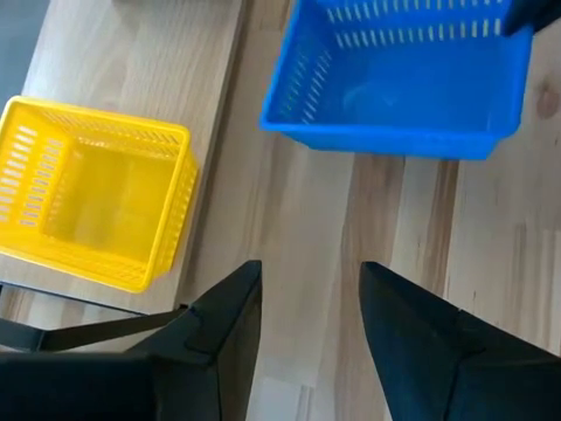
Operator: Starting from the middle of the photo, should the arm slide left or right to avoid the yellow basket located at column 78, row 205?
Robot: right
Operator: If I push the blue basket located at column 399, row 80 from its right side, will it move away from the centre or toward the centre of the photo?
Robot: toward the centre
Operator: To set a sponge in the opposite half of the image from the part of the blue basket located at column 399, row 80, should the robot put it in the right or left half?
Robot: left
